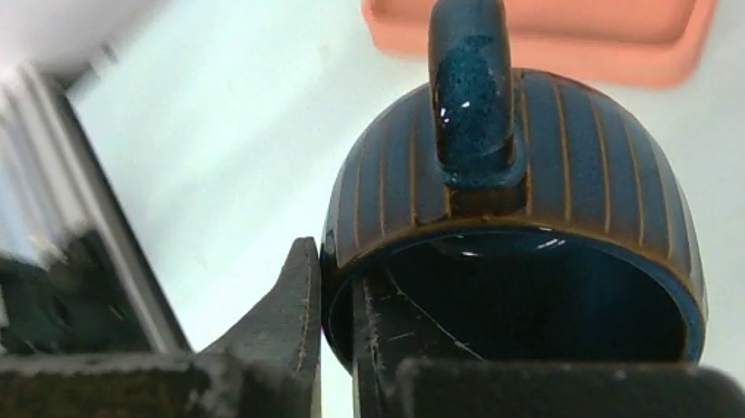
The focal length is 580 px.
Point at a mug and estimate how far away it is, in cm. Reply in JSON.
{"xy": [515, 201], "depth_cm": 9.5}
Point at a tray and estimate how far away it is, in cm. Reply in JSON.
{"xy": [609, 6], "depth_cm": 38.7}
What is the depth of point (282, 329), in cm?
8.8
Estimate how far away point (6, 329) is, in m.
0.375
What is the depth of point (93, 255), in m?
0.523
